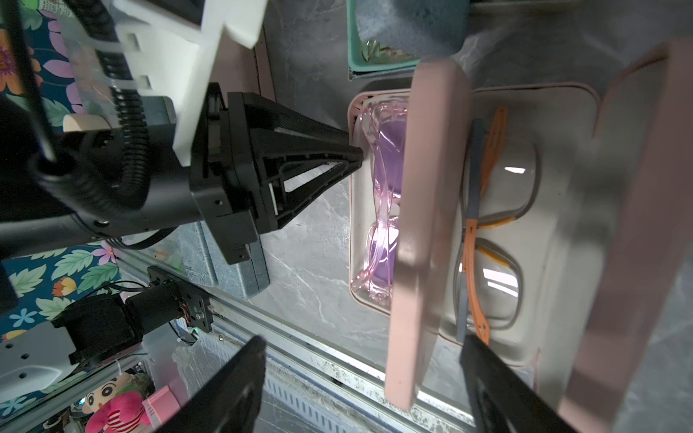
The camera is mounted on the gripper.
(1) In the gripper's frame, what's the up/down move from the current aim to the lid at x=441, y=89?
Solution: Up: 8.6 cm
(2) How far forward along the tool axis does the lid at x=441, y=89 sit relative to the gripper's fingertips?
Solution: 3.6 cm
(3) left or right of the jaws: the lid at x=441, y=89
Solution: Right
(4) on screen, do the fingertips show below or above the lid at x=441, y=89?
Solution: Below
